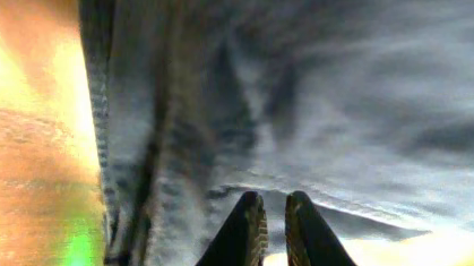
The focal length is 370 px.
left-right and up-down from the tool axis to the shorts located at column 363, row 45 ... Right 2.5 centimetres; up 3.6 centimetres.
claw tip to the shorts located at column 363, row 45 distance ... 5.0 centimetres.
